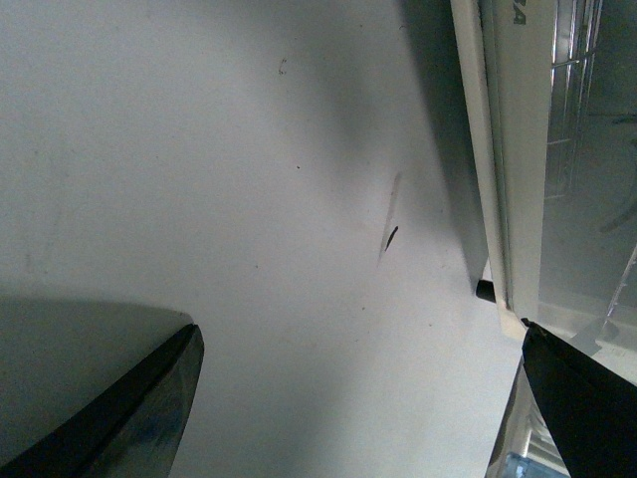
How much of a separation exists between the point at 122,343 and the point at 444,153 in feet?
0.597

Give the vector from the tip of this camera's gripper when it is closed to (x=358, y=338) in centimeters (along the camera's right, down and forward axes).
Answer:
(0.9, 1.9, 7.2)

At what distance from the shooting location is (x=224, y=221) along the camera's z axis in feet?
0.325

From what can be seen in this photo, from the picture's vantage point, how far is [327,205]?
13.3 centimetres

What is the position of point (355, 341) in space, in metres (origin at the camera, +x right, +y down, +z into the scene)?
(0.016, 0.042, 0.172)

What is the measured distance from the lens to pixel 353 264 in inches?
6.15

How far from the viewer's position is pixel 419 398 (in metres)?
0.268

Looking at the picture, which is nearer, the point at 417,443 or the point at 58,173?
the point at 58,173

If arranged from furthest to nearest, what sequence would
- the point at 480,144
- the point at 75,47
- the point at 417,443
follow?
the point at 417,443 > the point at 480,144 > the point at 75,47

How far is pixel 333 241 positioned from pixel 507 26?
85 mm

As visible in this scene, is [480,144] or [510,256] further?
[510,256]

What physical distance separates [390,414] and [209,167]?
0.191 metres

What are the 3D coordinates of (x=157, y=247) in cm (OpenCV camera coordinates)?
(-3.5, 0.1, 8.6)

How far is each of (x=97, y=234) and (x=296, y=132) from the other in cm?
6.0

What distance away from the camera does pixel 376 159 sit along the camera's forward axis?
0.505ft

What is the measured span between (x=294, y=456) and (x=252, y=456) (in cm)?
2.7

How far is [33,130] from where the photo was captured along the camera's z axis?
0.064 meters

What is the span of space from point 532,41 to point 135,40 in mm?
110

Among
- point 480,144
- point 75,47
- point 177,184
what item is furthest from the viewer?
point 480,144

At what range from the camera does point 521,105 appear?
0.139 meters

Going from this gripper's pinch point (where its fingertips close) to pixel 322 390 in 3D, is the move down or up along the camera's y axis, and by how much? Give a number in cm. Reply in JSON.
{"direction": "down", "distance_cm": 3.7}

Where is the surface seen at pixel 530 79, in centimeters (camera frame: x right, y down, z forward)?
(6.9, -5.4, 12.8)

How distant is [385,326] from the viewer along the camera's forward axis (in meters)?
0.195

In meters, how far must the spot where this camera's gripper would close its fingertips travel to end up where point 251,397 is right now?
0.044

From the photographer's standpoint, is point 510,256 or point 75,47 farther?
point 510,256

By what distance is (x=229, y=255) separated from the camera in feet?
0.337

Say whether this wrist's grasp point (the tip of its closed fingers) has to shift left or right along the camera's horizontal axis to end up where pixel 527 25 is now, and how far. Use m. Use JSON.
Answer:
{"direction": "right", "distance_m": 0.052}
